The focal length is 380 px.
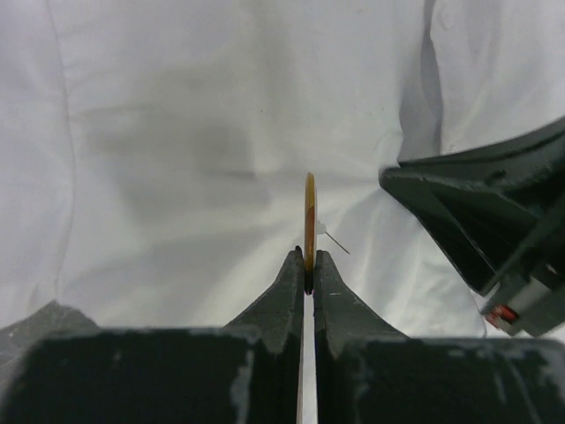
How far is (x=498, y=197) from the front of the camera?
0.138m

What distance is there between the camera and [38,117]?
0.155m

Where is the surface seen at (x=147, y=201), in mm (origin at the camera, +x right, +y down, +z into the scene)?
(-58, -4, 172)

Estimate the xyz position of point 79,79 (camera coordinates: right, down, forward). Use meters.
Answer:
(-0.080, -0.052, 0.158)

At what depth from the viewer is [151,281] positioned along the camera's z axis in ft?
0.575

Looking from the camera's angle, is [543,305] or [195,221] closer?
[543,305]

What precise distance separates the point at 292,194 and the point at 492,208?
0.093m

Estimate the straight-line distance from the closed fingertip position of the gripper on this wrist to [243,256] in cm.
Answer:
5.1

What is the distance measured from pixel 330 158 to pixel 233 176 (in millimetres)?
53

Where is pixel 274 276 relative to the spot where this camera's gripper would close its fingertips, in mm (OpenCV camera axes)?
(-15, 14, 47)

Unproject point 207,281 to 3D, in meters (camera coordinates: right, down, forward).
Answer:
(-0.035, 0.033, 0.184)

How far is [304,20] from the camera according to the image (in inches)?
7.43

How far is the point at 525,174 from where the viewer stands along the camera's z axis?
12.1 centimetres

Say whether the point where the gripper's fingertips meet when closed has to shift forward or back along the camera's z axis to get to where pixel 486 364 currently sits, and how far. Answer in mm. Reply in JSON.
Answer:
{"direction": "back", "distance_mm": 118}

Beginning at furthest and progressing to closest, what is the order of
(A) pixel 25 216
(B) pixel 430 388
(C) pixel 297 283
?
(A) pixel 25 216 → (C) pixel 297 283 → (B) pixel 430 388

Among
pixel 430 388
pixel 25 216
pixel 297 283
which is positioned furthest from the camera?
pixel 25 216

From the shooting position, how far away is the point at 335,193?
20.4cm

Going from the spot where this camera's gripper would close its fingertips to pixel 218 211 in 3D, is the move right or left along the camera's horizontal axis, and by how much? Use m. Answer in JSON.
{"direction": "left", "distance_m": 0.041}

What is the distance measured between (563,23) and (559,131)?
7.97 inches

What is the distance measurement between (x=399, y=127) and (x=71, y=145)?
0.163m

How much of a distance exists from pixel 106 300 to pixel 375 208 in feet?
0.465

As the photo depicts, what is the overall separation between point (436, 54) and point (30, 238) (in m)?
0.226

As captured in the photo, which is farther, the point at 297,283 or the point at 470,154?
the point at 470,154

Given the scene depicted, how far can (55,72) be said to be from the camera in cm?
15.5

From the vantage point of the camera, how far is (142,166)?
0.556 ft

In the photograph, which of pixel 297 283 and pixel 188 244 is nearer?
pixel 297 283

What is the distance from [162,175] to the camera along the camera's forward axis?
0.173m
